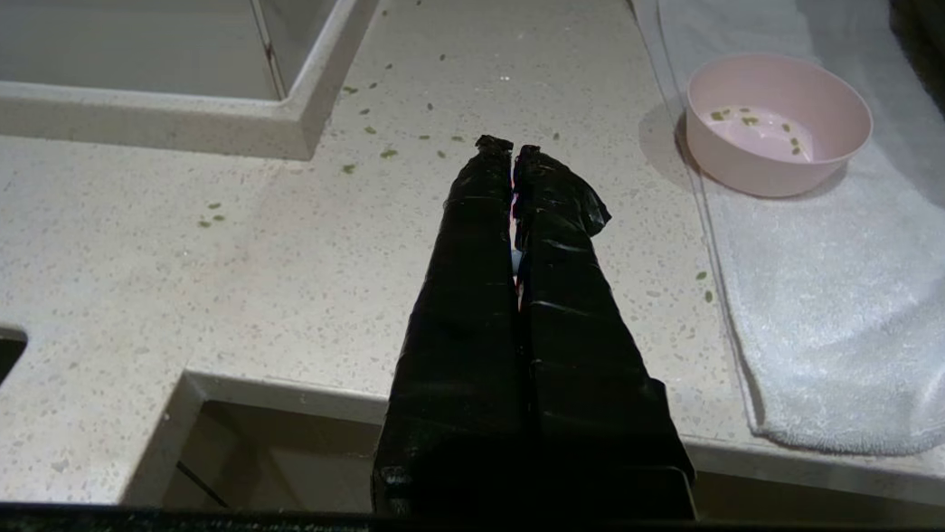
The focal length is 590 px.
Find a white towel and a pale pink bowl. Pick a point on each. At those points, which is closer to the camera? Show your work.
White towel: pixel (877, 304), depth: about 35.2 cm
Pale pink bowl: pixel (772, 82), depth: about 45.5 cm
Comparison: 35.2 < 45.5
Closer: white towel
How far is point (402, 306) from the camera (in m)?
0.361
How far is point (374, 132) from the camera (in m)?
0.467
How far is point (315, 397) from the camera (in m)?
0.333
